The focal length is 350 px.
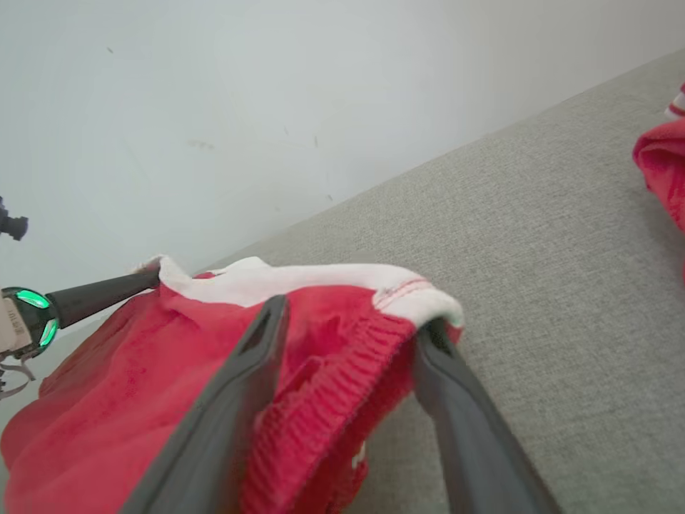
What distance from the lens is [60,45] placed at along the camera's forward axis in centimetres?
46.2

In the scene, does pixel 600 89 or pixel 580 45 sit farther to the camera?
pixel 580 45

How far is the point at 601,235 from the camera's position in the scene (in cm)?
14.6

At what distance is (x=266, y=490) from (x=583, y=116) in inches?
11.25

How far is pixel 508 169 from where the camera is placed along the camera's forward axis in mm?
223

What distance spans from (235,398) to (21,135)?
702mm

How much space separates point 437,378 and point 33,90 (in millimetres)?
685

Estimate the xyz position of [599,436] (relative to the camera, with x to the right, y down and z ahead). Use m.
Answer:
(0.072, 0.051, 0.095)

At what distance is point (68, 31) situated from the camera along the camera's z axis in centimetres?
45.2

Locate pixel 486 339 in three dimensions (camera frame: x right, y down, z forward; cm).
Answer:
(5.6, 3.2, 13.5)

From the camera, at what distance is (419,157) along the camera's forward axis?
1.822 ft

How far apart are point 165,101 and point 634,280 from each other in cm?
57.7

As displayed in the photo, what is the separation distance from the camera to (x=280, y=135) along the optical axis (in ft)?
1.755

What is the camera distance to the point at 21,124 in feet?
1.721

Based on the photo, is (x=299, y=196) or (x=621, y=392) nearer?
(x=621, y=392)

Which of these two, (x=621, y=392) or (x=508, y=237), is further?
(x=508, y=237)

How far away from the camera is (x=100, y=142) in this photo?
0.542m
